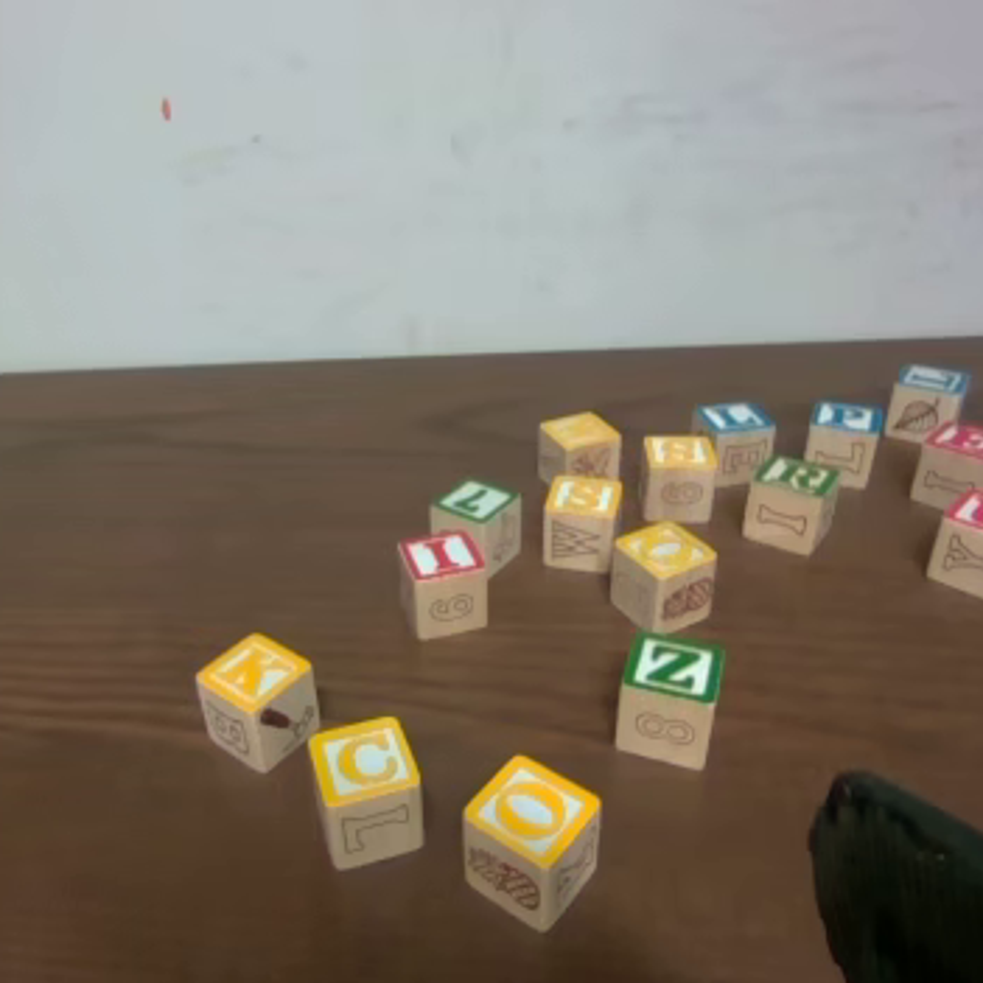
Query: Let me know the depth of the cube at pixel (533,824).
Result: Looks like 10.0 inches.
Query: how wide would u say the cube at pixel (533,824) is
Result: Around 1.5 inches across.
